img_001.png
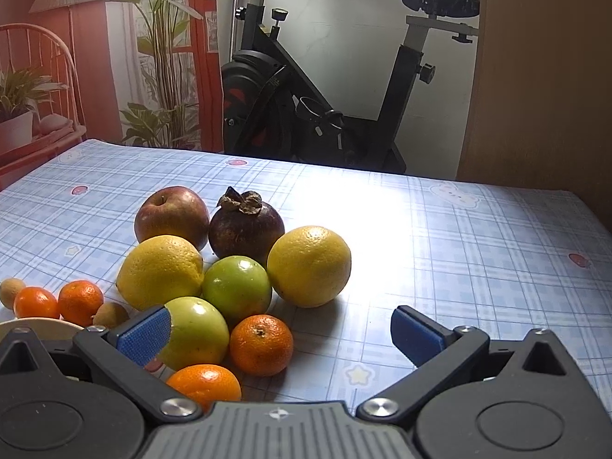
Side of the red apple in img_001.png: left.
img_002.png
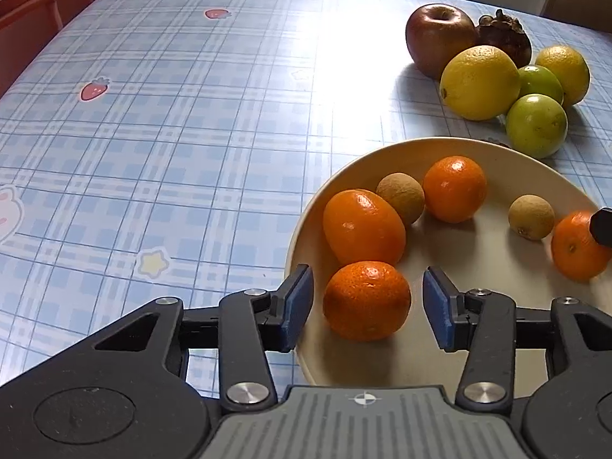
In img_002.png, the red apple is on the right.
